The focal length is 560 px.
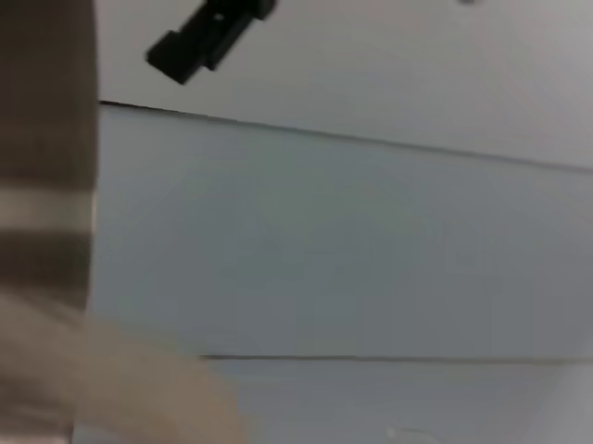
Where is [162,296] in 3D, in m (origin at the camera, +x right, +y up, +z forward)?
(-0.145, -0.076, 0.581)

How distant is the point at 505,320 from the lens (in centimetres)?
66.4

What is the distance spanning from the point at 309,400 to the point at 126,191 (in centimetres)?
32.9

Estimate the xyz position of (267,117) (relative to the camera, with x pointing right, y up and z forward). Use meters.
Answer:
(-0.052, 0.154, 0.819)

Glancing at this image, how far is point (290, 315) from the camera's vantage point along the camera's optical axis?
601 millimetres

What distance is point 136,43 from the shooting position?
28.36 inches

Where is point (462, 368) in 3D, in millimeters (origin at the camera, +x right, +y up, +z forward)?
(171, -156, 605)

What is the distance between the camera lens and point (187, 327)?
1.845ft

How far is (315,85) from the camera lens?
79.0cm

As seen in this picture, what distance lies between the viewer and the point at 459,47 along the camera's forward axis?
77.8cm

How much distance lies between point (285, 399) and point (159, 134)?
404mm

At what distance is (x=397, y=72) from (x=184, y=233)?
379 mm

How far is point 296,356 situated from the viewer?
1.861ft

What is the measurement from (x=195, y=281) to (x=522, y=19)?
55.8cm

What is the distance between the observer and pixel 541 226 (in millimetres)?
802

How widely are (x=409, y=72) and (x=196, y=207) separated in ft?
1.173

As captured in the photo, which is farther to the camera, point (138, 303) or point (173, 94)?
point (173, 94)

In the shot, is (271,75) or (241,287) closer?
(241,287)

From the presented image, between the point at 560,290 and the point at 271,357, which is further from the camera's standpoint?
the point at 560,290

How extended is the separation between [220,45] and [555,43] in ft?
2.198

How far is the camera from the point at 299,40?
0.741 metres
